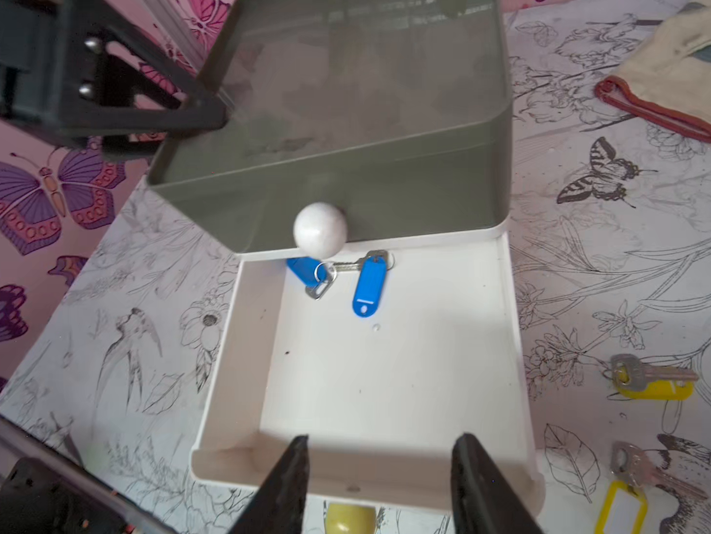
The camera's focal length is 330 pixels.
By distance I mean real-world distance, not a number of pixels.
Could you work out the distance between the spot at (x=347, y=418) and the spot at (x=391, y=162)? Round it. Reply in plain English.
The vector from the spot at (x=347, y=418) to the spot at (x=391, y=162) has a length of 17 cm.
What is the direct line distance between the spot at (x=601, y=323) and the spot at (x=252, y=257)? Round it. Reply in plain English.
The distance from the spot at (x=601, y=323) to the spot at (x=252, y=257) is 29 cm.
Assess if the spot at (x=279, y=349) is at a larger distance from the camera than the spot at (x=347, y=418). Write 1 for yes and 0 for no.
1
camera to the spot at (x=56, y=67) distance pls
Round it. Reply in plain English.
The image puts the spot at (x=56, y=67) at a depth of 16 cm.
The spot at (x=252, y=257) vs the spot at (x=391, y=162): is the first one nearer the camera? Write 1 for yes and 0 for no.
0
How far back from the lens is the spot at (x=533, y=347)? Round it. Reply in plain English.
In camera coordinates, the spot at (x=533, y=347) has a depth of 27 cm.
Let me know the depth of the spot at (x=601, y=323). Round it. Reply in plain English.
The spot at (x=601, y=323) sits 26 cm from the camera.
